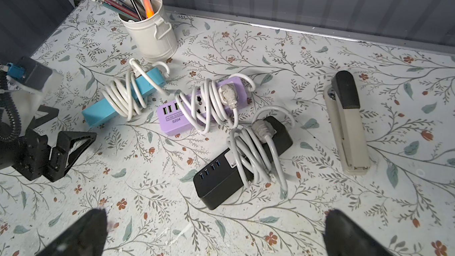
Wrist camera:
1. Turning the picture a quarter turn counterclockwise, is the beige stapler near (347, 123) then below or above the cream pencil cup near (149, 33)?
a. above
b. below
a
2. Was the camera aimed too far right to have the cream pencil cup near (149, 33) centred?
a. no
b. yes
b
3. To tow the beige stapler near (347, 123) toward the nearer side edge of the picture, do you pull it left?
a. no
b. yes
a
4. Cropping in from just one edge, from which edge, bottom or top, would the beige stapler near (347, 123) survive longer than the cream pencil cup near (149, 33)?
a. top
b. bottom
a
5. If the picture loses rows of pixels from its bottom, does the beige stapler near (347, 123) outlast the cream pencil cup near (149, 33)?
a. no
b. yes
a
